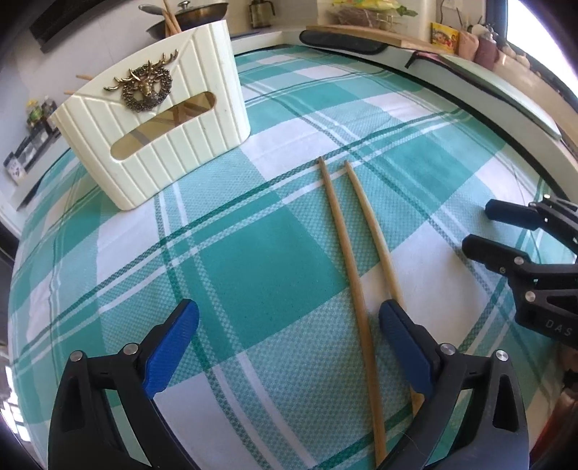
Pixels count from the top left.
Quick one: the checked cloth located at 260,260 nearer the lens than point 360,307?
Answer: nope
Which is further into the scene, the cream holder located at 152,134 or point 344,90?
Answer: point 344,90
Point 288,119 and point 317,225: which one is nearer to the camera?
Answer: point 317,225
